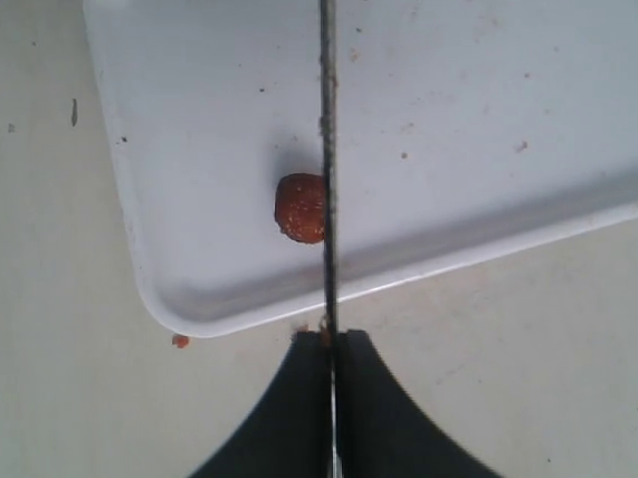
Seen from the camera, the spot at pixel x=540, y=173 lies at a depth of 9.3 inches.
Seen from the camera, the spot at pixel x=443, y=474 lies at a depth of 2.7 inches.
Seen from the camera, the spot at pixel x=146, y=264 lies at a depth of 9.6 inches.
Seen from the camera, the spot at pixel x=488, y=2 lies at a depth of 10.0 inches.
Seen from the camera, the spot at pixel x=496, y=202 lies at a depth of 9.3 inches.
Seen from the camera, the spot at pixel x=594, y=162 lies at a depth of 9.2 inches.
